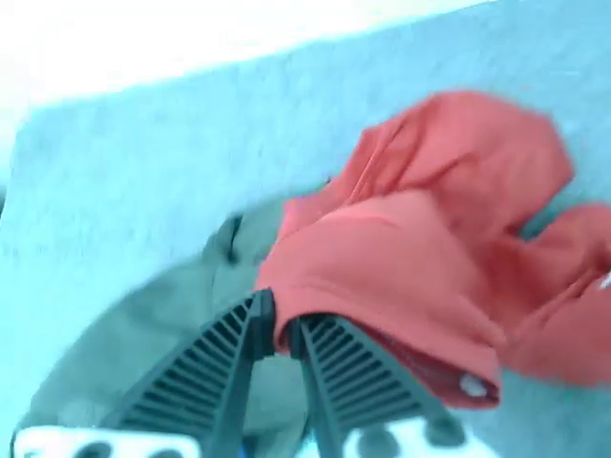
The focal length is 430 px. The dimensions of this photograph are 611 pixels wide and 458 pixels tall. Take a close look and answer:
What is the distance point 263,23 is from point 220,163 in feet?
0.54

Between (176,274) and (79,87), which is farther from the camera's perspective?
(79,87)

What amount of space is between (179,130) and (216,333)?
40.3cm

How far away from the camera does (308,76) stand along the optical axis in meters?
0.45

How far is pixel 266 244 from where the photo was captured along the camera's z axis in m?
0.33

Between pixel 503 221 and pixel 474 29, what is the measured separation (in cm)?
23.4

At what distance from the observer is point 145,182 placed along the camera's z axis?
456 millimetres

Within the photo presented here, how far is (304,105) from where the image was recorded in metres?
0.44

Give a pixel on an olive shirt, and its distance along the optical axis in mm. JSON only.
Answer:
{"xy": [143, 325], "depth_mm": 334}

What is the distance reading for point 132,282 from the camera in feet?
1.36

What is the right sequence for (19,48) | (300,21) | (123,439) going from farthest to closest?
(19,48) > (300,21) > (123,439)

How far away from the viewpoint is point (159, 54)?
50.3cm

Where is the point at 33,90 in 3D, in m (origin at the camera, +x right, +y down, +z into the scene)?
(-0.340, -0.176, 0.543)

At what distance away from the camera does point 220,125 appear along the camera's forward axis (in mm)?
457

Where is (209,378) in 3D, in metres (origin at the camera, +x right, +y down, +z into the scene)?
(-0.021, 0.032, 0.094)

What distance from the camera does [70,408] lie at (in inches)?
11.48

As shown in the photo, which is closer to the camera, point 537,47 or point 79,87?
point 537,47

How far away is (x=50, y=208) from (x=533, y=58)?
20.19 inches

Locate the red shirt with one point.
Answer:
(431,248)
